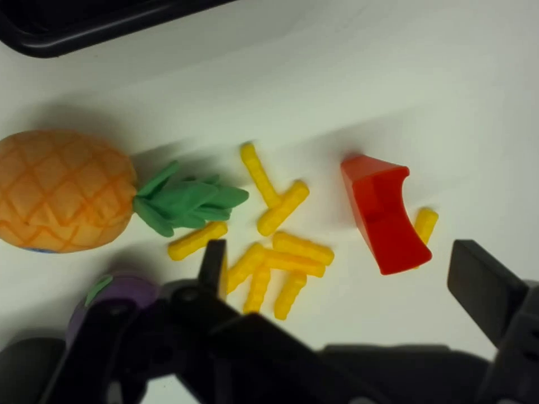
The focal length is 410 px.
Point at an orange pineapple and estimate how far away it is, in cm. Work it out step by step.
Pixel: (55, 186)
Endpoints: (46, 250), (66, 130)
Span in the image = sqrt((66 - 46)^2 + (250 - 130)^2) = 122 px
Real span: about 7.9 cm
Distance = focal length * real span / span in the image = 410 * 7.9 / 122 = 26.5 cm
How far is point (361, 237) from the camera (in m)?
0.354
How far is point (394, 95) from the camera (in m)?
0.316
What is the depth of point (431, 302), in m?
0.380
